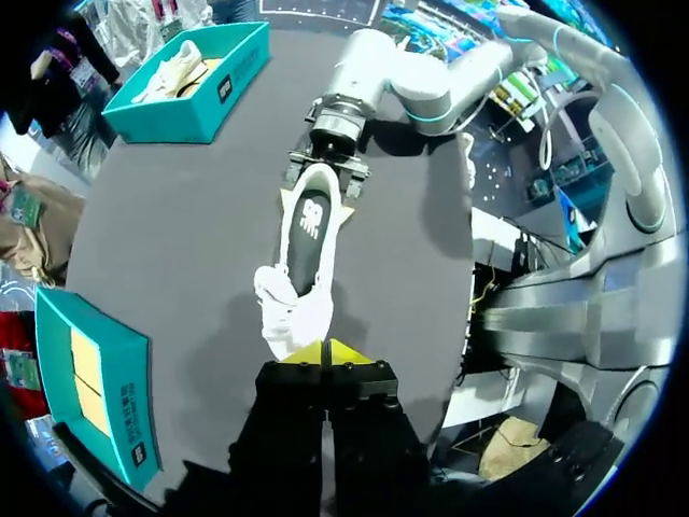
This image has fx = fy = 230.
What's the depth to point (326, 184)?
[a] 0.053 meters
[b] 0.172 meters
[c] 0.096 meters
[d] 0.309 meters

[d]

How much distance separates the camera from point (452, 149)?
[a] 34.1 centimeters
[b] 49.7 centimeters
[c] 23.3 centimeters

[b]

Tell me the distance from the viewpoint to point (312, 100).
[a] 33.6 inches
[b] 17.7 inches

[b]

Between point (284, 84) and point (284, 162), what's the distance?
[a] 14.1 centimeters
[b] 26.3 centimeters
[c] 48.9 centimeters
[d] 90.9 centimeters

[b]

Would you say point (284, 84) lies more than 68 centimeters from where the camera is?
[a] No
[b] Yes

[a]

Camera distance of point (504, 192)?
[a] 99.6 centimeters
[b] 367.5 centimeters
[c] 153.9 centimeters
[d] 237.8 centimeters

[c]

